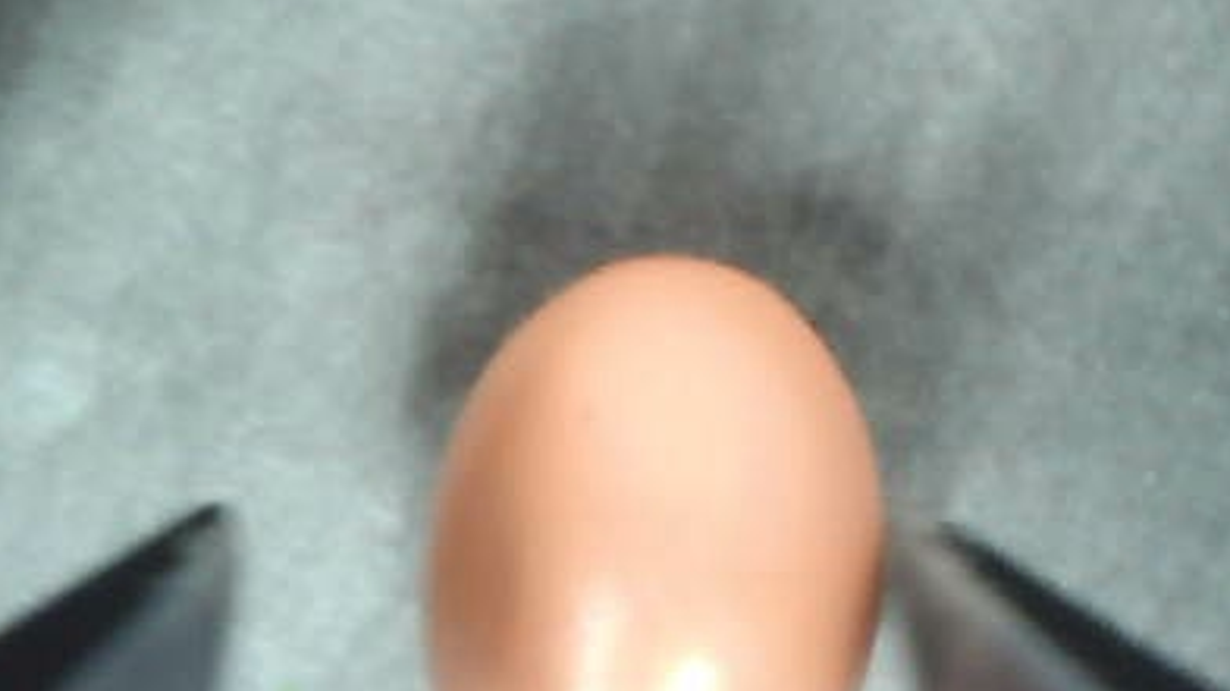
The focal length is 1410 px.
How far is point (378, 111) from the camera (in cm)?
15.9
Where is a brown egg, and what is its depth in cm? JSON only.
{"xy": [651, 614], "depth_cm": 11.9}
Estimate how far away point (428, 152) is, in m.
0.16
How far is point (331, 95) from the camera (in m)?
0.16
